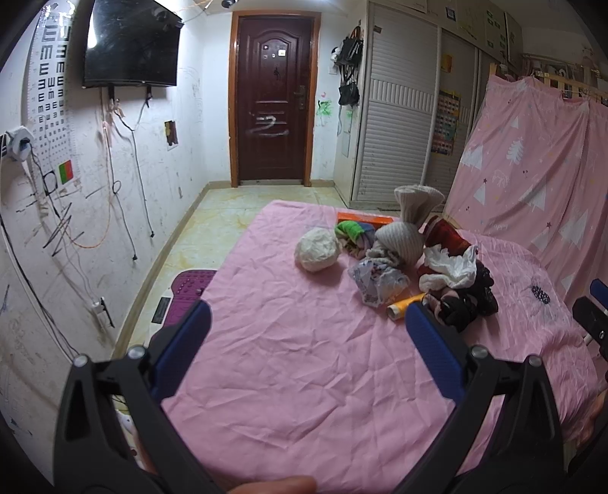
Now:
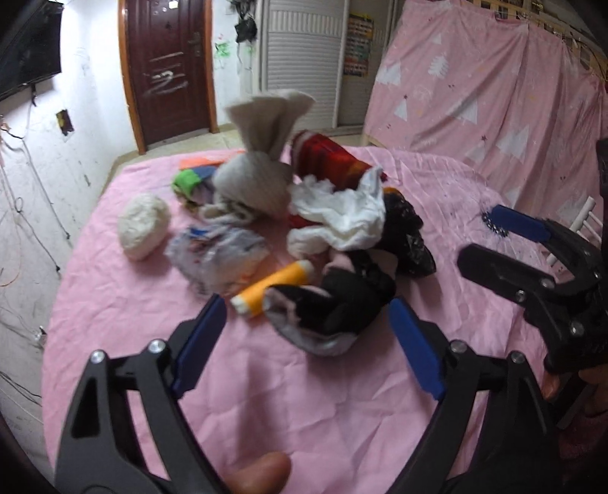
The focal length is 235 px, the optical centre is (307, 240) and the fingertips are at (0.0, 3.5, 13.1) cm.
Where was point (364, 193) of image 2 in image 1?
[467, 259]
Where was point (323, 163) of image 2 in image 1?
[445, 238]
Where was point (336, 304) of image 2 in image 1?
[451, 311]
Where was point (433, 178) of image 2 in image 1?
[502, 259]
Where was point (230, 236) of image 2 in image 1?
[389, 271]
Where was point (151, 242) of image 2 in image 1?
[329, 262]
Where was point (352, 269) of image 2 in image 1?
[458, 297]
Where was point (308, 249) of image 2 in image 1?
[433, 286]
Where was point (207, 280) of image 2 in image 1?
[378, 292]
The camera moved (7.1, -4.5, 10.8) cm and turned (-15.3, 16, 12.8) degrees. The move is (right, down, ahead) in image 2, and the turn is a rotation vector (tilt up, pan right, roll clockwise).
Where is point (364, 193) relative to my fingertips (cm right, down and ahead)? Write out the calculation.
Match in image 1: (467, 259)
Lens distortion: noticeable, but triangulation still works here
Corrected for the turn = (467, 259) rotated by (15.3, -16, -12.8) degrees = (382, 172)
Shift in y = 172 - 193 = -21 px
Pixels from centre = 172 - 240 = -68 px
Depth = (focal length * move down - pixels from centre * move ahead) / shift = (235 * (-4.5) - (-68) * 10.8) / (-21) = (-1057.5 - (-734.4)) / (-21) = -323.1 / (-21) = 15.4 cm
Right of the camera ≈ 3.9 cm
Down from the camera ≈ -3.2 cm
From the fingertips = (right, down, depth) - fingertips = (3.9, -3.2, 15.4) - (0.0, 3.5, 13.1) = (3.9, -6.7, 2.3) cm
Would closing now pinch that exact spot? no
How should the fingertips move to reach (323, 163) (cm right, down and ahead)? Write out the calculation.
Match in image 1: (445, 238)
Lens distortion: too large to triangulate
Depth by eye ≈ 16.2 cm
Right of the camera ≈ 1.2 cm
Down from the camera ≈ -5.5 cm
From the fingertips = (right, down, depth) - fingertips = (1.2, -5.5, 16.2) - (0.0, 3.5, 13.1) = (1.2, -9.0, 3.1) cm
Would closing now pinch that exact spot? no
